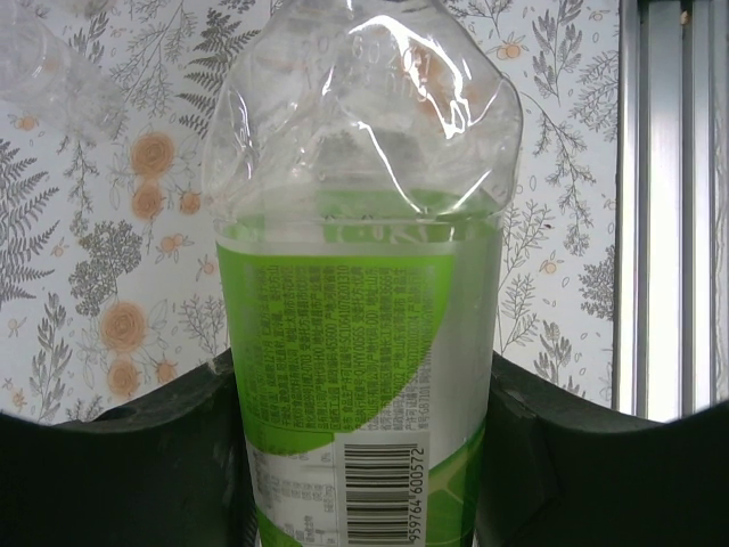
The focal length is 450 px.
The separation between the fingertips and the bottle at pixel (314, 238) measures 3.4 inches.
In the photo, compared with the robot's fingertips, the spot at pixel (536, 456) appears lower.
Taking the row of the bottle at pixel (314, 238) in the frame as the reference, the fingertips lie below it.
